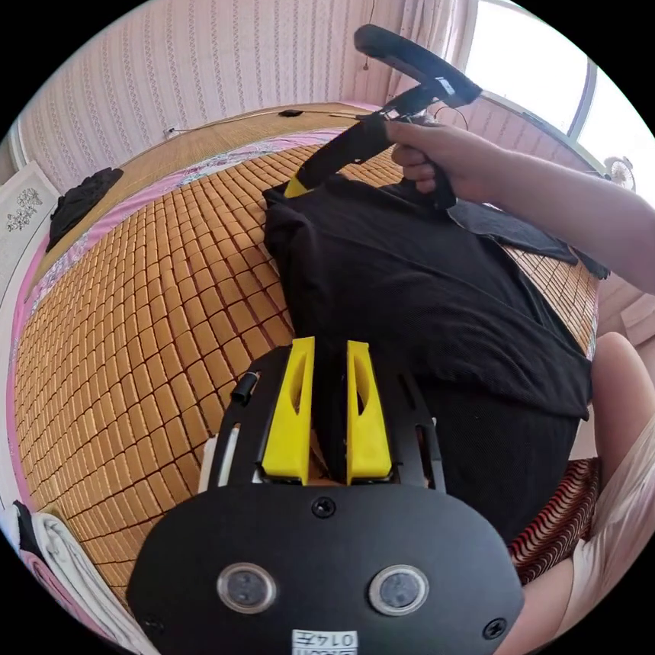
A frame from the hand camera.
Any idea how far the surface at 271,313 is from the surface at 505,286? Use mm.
353 mm.
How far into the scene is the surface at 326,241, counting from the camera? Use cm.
29 cm.
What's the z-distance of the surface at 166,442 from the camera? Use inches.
6 in.
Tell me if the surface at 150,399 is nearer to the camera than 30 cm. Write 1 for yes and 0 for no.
1
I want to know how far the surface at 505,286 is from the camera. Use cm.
27 cm.
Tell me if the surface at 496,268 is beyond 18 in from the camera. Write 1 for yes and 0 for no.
0
